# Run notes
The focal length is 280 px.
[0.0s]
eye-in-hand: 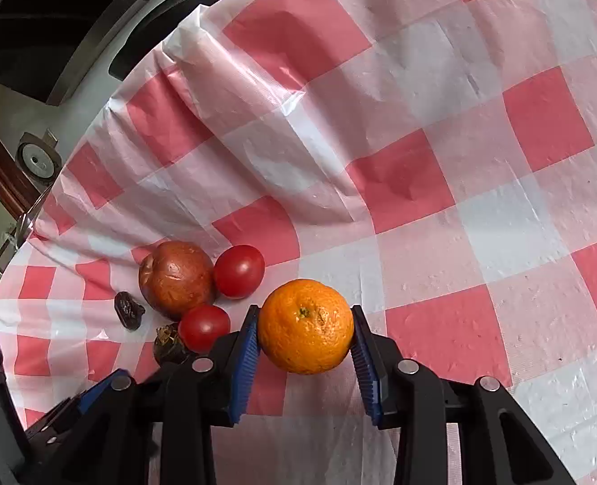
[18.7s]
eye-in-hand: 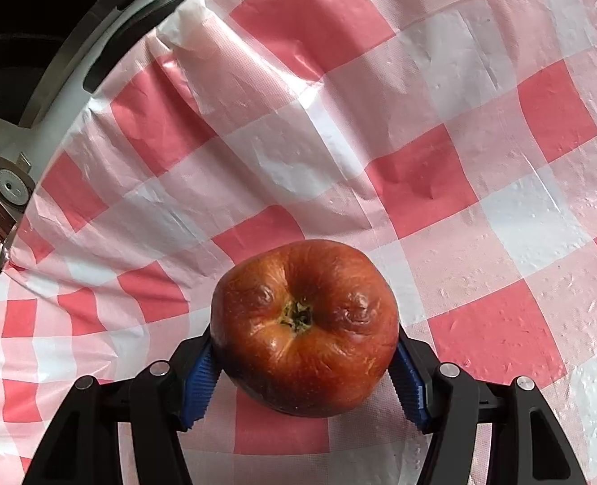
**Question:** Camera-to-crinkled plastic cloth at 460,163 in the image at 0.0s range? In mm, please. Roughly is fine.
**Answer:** ~140mm.

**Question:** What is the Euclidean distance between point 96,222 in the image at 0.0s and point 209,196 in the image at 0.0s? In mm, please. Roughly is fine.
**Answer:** ~143mm.

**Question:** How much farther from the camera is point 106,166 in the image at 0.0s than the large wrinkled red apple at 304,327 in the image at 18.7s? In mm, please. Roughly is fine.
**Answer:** 95mm.

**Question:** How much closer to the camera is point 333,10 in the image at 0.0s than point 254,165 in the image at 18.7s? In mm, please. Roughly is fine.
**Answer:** 44mm.

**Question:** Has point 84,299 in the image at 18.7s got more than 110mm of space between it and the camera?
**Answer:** Yes.

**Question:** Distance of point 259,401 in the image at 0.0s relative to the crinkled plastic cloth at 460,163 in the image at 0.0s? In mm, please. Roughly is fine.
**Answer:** ~181mm.

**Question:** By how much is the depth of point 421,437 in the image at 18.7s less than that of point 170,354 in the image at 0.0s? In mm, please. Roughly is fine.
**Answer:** 85mm.

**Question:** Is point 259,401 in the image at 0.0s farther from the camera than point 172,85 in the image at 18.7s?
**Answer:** Yes.

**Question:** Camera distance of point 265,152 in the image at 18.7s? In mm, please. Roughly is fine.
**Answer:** ~134mm.

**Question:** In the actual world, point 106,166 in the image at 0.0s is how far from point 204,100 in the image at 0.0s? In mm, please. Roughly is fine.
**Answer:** ~108mm.

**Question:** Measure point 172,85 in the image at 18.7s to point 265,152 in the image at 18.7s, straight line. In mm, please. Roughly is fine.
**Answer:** ~60mm.

